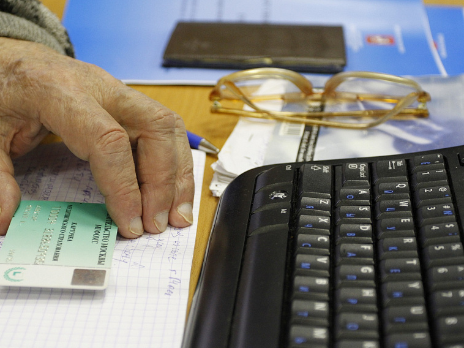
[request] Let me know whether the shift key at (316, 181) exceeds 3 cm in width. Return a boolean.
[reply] False
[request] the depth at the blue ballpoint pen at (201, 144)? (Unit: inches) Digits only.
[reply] 17.6
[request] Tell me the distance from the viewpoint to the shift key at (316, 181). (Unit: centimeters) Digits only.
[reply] 37.9
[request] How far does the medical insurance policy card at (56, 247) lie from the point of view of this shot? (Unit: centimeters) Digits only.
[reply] 36.4
